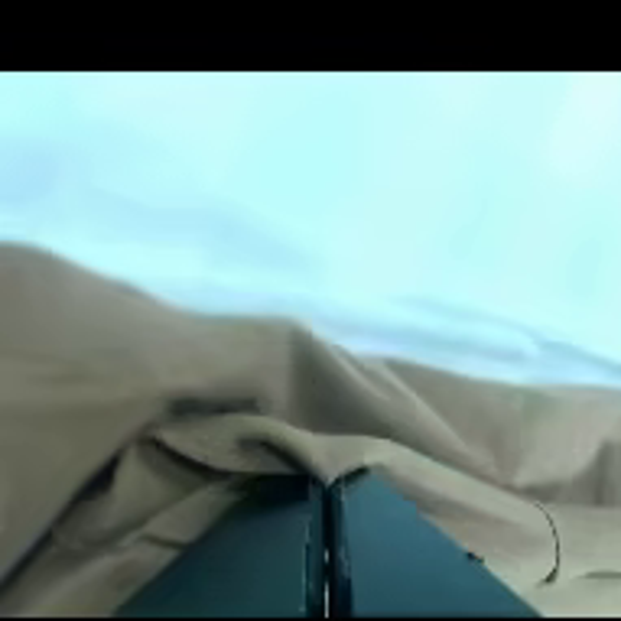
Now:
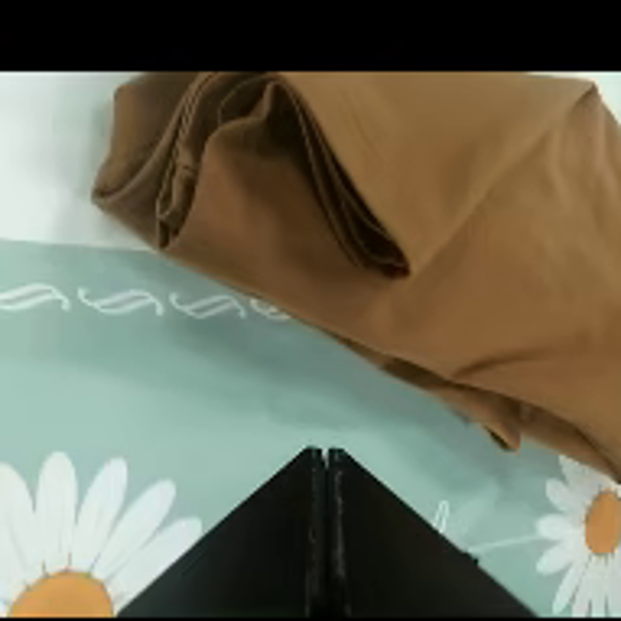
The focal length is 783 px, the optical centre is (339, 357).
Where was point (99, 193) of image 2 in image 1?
out of view
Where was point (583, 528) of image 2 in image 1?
out of view
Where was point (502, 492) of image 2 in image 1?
out of view
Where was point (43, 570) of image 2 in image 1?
out of view
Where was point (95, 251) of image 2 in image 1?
out of view
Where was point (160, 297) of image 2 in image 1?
out of view
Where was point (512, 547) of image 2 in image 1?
out of view
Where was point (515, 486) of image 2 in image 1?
out of view
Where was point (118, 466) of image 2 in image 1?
out of view
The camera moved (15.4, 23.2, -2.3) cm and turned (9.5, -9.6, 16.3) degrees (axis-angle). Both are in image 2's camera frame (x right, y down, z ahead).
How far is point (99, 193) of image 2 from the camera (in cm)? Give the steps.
Match in image 1: out of view, so can't triangulate
Depth ≈ 27.8 cm
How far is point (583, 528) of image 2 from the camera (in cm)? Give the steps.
Match in image 1: out of view, so can't triangulate
Depth ≈ 44.4 cm
